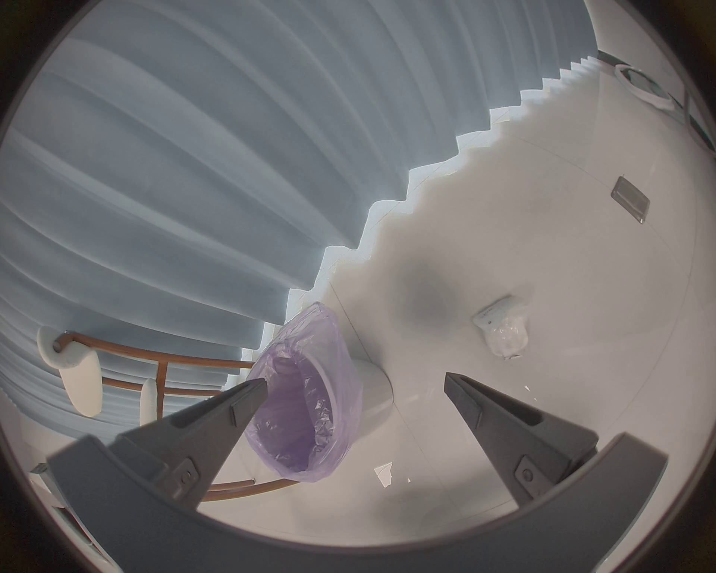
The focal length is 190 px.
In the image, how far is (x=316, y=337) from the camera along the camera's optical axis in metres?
0.28

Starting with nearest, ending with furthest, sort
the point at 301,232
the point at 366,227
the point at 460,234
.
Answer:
the point at 460,234
the point at 301,232
the point at 366,227

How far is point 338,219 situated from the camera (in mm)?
484

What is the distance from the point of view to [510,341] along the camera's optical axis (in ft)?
0.95

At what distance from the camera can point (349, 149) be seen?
41.0 cm

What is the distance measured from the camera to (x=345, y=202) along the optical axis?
50.5 cm

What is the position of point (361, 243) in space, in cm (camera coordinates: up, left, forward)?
(14.5, -1.4, 61.8)

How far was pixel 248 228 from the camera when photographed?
429mm

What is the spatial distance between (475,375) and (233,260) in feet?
2.14

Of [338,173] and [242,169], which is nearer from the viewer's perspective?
[242,169]

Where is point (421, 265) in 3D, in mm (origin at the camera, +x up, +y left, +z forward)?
(58, -163, 478)

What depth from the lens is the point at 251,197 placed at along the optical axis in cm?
42.0

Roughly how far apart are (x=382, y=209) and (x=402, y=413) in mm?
592

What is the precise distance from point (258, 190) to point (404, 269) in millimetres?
418

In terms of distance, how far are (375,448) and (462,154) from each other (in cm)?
87.6

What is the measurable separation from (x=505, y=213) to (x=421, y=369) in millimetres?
424

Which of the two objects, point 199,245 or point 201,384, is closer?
point 199,245

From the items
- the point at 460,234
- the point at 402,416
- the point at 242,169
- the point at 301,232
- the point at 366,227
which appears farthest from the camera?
the point at 366,227

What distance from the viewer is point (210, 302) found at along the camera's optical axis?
45.6 cm

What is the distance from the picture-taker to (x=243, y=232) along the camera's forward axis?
419mm

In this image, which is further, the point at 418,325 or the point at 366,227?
the point at 366,227

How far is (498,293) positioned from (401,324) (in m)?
0.23

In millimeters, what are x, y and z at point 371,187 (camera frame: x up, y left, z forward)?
(294, -40, 531)
